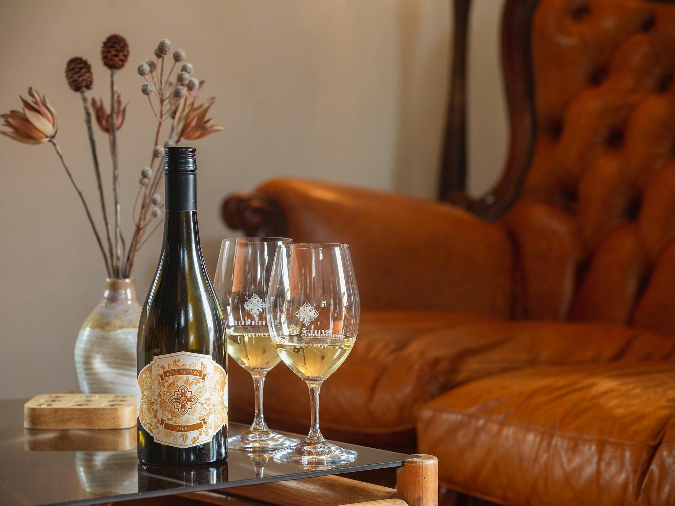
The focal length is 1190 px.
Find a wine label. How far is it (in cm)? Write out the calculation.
Pixel: (182, 399)
Edge pixels: (178, 446), (186, 351)
Size in pixels = √((186 - 178)² + (446 - 351)²) = 95 px
True size ≈ 8.8 cm
Distance from the camera = focal length × true size / size in pixels = 1190 × 8.8 / 95 = 110.2 cm
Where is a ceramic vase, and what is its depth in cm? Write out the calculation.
Pixel: (110, 341)
Edge pixels: (99, 392), (122, 279)
Size in pixels = √((122 - 99)² + (392 - 279)²) = 115 px
True size ≈ 13.7 cm
Distance from the camera = focal length × true size / size in pixels = 1190 × 13.7 / 115 = 141.8 cm
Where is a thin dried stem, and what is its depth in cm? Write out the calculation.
Pixel: (114, 168)
Edge pixels: (112, 69), (118, 275)
Size in pixels = √((118 - 112)² + (275 - 69)²) = 206 px
True size ≈ 25.2 cm
Distance from the camera = focal length × true size / size in pixels = 1190 × 25.2 / 206 = 145.6 cm
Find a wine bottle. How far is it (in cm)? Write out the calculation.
Pixel: (182, 338)
Edge pixels: (179, 146), (182, 462)
Size in pixels = √((182 - 179)² + (462 - 146)²) = 316 px
True size ≈ 29.5 cm
Distance from the camera = focal length × true size / size in pixels = 1190 × 29.5 / 316 = 111.1 cm
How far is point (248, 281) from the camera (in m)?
1.176
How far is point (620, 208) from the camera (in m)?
2.247
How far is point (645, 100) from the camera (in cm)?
226.1
